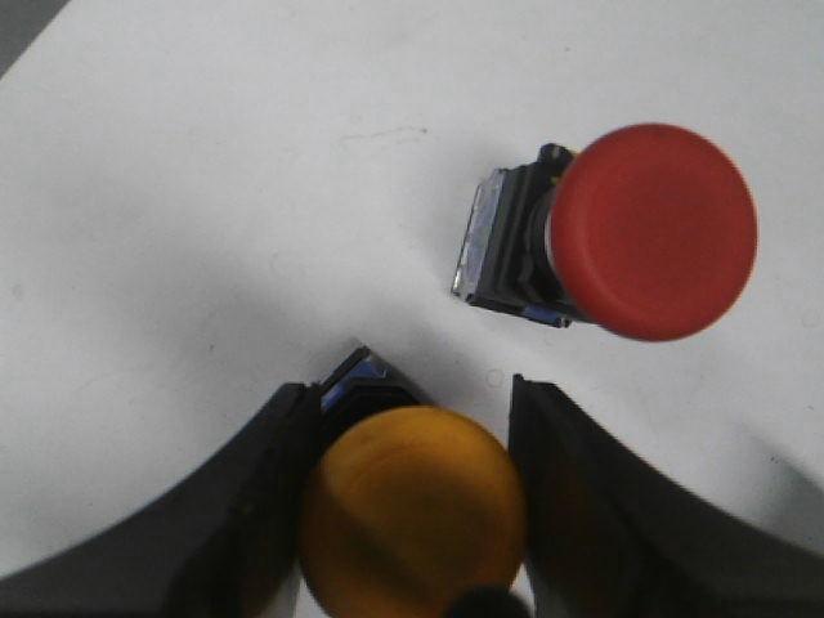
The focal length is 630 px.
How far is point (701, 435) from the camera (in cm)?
19.7
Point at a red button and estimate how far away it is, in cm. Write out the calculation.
Location: (653, 231)
Edges: (652, 124), (652, 339)
Span in the image = 339 - 124 = 215 px
Physical span: about 3.8 cm
Depth = focal length * physical span / span in the image = 630 * 3.8 / 215 = 11.1 cm
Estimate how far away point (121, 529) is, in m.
0.073
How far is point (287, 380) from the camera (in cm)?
17.3
